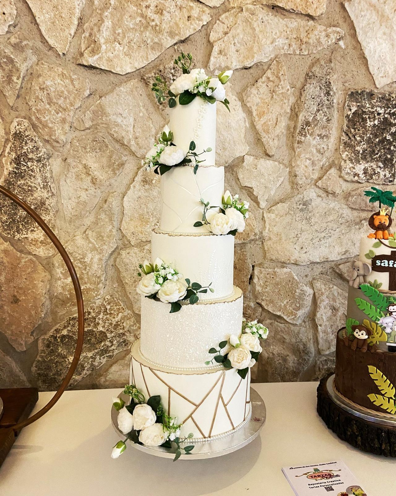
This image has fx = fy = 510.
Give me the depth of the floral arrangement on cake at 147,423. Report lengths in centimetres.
113.5
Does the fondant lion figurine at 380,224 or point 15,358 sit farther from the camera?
point 15,358
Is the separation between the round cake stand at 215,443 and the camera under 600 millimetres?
no
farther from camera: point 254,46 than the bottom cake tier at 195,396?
yes
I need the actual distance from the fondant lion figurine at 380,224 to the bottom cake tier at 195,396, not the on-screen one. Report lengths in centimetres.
61.9
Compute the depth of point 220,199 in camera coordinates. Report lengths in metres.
1.197
